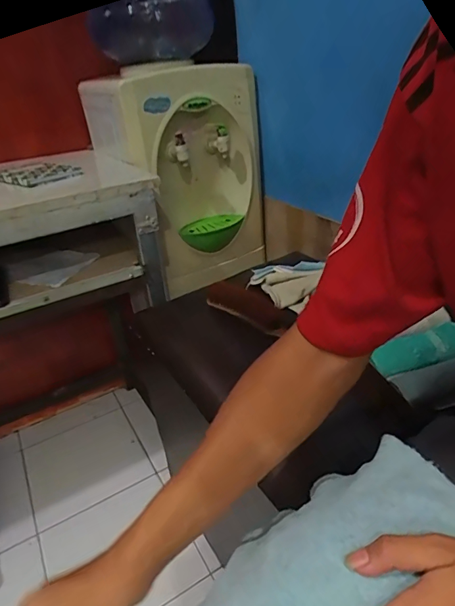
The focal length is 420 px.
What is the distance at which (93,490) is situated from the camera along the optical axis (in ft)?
3.625

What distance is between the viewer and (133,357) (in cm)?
136.0

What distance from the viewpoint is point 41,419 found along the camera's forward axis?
1292mm

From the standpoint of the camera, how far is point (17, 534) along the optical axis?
3.265ft

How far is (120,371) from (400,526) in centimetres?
116.6

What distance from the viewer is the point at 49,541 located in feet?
3.215

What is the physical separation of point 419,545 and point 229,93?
905 millimetres

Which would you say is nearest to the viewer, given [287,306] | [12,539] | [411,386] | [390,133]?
[390,133]

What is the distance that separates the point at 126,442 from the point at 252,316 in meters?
0.796

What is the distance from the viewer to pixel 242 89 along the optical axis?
0.936 m

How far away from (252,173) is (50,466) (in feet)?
3.172

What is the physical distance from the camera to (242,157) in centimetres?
98.8

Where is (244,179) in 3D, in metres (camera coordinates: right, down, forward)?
(0.040, -0.299, 1.015)

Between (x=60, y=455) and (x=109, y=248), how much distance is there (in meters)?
0.657

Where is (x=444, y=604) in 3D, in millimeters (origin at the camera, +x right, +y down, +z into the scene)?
(128, 178, 249)

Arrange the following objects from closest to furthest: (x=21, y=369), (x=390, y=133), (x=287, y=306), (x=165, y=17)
1. (x=390, y=133)
2. (x=287, y=306)
3. (x=165, y=17)
4. (x=21, y=369)

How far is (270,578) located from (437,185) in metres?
0.285

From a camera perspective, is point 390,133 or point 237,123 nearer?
point 390,133

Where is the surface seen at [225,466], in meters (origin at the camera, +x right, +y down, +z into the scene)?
(-0.002, 0.130, 0.335)

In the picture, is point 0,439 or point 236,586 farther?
point 0,439

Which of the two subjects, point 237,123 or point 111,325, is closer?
point 237,123

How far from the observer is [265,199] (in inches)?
41.20

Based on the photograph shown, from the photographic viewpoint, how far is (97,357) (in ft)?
4.225
